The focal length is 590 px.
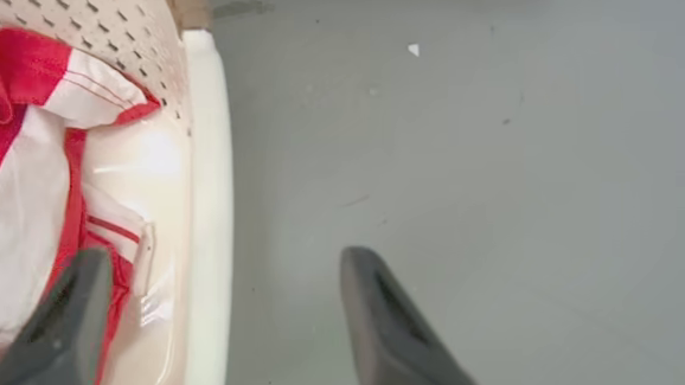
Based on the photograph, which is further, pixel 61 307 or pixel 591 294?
pixel 591 294

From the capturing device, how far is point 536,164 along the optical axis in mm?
342

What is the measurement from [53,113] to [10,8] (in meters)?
0.062

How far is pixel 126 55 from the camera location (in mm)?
275

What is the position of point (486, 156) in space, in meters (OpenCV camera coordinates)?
(0.075, -0.019, 0.340)

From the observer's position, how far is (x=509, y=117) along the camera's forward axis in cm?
34.5

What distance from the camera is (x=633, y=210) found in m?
0.344

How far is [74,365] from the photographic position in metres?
0.083

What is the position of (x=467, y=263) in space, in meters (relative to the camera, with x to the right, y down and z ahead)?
(0.064, 0.038, 0.329)

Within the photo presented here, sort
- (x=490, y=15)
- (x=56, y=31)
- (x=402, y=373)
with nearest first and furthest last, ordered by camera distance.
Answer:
(x=402, y=373)
(x=56, y=31)
(x=490, y=15)

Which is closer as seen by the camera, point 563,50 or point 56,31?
point 56,31

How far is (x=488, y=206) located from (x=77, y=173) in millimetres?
223

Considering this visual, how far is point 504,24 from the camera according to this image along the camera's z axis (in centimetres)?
35.3

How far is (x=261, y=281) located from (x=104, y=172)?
10.8cm

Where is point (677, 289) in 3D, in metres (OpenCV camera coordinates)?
(0.171, 0.051, 0.340)

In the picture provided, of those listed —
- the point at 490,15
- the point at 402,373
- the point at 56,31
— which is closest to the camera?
the point at 402,373

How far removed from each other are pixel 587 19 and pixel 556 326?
0.168 meters

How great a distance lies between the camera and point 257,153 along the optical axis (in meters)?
0.327

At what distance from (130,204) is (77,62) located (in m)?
0.080

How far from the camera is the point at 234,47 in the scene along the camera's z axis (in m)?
0.335

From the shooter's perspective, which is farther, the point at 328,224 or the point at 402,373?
the point at 328,224

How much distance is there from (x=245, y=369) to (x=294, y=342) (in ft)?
0.098

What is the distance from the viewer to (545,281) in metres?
0.332
